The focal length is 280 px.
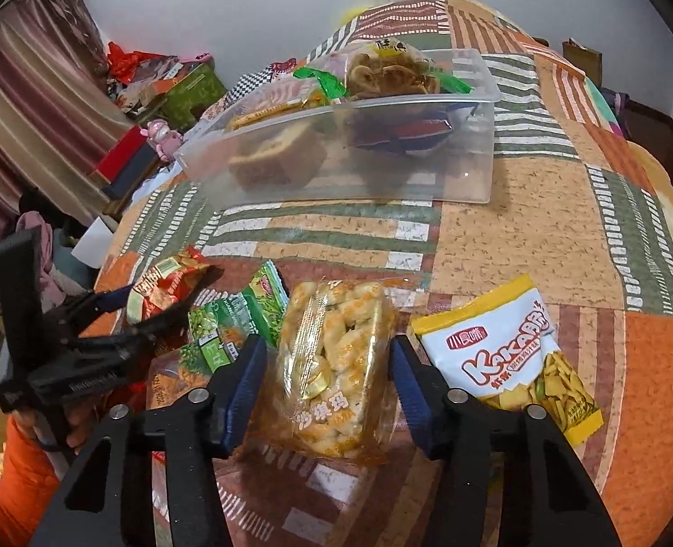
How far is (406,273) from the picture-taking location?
0.499 feet

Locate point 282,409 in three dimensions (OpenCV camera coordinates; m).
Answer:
(-0.021, 0.055, 0.103)

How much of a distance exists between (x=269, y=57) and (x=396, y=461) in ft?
6.068

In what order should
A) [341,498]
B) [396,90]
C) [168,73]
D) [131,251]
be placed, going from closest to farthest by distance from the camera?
[341,498] < [396,90] < [131,251] < [168,73]

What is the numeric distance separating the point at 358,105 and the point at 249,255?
12.9 centimetres

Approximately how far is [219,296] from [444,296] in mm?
150

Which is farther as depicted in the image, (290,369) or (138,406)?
(138,406)

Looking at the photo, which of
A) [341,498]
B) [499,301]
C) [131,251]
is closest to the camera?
[341,498]

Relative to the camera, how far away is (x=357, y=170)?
0.570 feet

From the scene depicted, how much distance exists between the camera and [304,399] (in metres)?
0.100

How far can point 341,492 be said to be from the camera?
0.306 ft

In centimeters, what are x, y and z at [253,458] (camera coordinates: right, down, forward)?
(-4.0, 9.3, 11.4)

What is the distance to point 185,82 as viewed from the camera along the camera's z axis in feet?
3.814

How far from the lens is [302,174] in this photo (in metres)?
0.194

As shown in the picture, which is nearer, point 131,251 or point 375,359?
point 375,359

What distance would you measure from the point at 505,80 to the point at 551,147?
0.166 meters

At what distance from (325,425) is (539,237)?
15.2 cm

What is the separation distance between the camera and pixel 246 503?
9.7cm

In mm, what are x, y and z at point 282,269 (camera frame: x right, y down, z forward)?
(-36, -3, 184)

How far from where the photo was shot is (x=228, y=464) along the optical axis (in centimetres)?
11.3

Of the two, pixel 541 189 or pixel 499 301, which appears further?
pixel 541 189

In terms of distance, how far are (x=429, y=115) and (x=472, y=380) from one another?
126 millimetres

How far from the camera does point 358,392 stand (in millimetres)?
94
